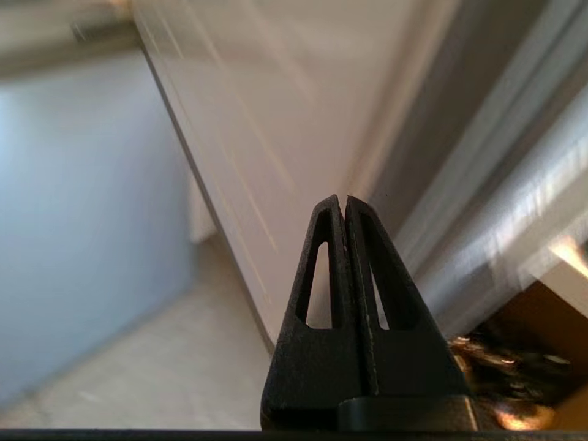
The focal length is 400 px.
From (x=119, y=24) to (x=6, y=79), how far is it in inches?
6.95

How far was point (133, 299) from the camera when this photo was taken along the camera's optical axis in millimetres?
1004

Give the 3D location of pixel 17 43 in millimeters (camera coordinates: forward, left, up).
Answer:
(526, 355, 228)

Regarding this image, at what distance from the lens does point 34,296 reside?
0.754m

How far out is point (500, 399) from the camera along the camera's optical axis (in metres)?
1.124

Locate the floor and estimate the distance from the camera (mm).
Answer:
[162,373], 1067 mm

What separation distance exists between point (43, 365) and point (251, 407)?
19.61 inches

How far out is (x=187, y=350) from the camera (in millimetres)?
1114

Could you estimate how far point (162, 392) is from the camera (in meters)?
1.041

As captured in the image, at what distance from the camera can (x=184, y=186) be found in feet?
2.803

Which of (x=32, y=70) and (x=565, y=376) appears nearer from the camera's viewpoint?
(x=32, y=70)

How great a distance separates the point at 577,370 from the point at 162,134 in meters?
1.245

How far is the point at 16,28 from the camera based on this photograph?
0.515 m

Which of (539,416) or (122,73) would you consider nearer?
(122,73)

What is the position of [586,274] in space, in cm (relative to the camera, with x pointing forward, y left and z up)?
(41.0, -31.1, -5.7)

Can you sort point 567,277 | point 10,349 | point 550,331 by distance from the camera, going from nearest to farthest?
point 567,277
point 10,349
point 550,331

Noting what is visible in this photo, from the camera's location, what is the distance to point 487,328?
45.51 inches

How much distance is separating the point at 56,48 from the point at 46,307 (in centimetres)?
49.8
